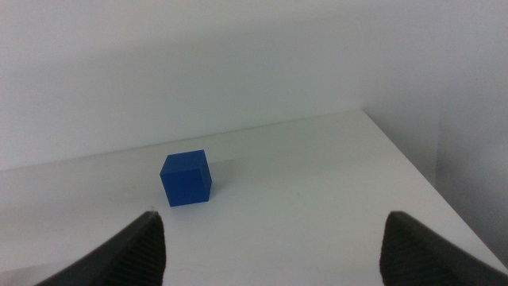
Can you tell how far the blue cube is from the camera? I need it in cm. 44.6 cm
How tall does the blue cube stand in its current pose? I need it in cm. 5.5 cm
